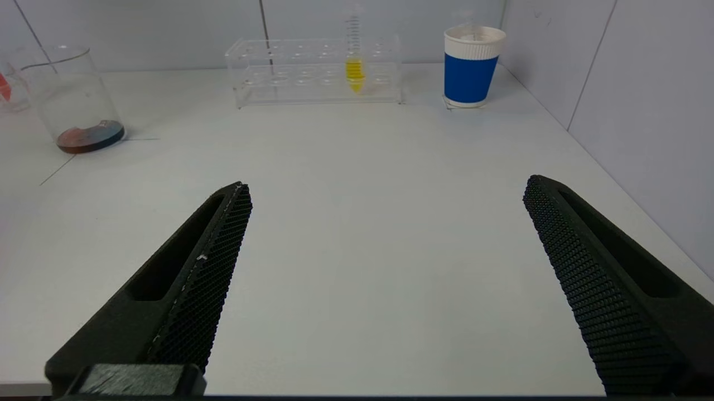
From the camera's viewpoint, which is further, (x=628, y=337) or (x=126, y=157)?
(x=126, y=157)

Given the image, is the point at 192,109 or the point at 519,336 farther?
the point at 192,109

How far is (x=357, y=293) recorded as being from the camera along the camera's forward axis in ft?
0.858

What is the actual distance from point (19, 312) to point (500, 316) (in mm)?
335

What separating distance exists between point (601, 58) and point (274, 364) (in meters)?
0.427

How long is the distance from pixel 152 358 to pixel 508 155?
0.403 meters

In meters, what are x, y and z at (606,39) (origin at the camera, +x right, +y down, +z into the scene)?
(0.253, -0.170, 0.369)

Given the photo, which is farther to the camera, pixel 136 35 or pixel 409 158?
pixel 136 35

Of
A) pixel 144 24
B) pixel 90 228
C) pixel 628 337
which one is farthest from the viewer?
pixel 144 24

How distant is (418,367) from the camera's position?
217 millimetres

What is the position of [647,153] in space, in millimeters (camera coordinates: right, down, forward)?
(257, -46, 322)

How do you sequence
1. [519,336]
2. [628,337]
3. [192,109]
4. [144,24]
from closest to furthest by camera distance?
[628,337], [519,336], [192,109], [144,24]

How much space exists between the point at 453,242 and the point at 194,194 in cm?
25.2

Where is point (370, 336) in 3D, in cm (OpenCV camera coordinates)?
(0.7, 8.5, 23.4)

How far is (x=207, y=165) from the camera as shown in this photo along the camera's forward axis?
0.402 metres

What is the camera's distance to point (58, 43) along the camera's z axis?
0.633 m

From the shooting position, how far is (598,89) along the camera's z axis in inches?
15.11

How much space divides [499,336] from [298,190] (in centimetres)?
22.2

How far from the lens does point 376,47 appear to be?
629 millimetres

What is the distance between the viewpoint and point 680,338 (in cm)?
6.5

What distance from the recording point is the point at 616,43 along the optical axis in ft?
1.164

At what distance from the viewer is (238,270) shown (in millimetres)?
280

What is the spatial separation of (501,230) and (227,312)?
0.227 m
